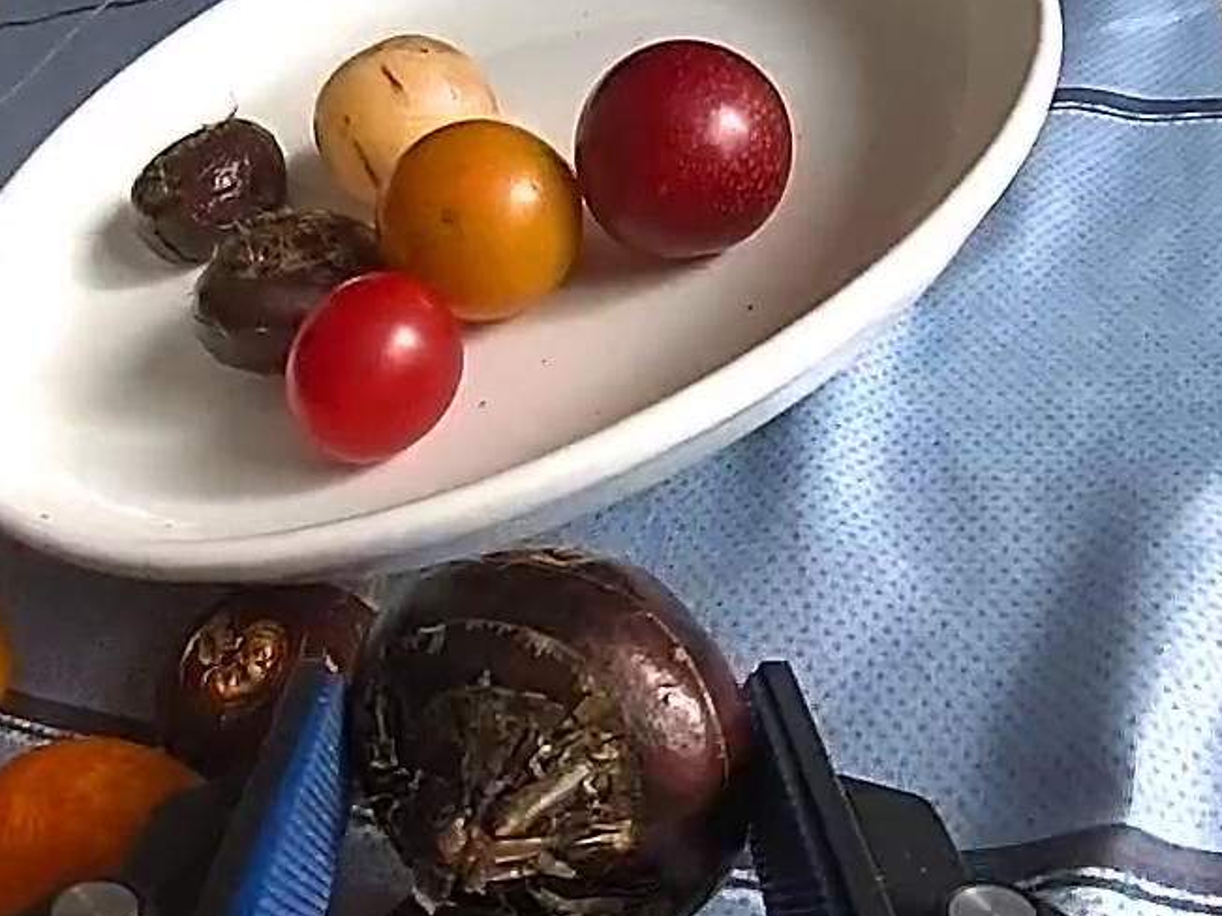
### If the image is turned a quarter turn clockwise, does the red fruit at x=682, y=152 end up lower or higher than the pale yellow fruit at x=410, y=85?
lower

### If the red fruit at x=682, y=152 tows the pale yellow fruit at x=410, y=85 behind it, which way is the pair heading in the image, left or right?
right

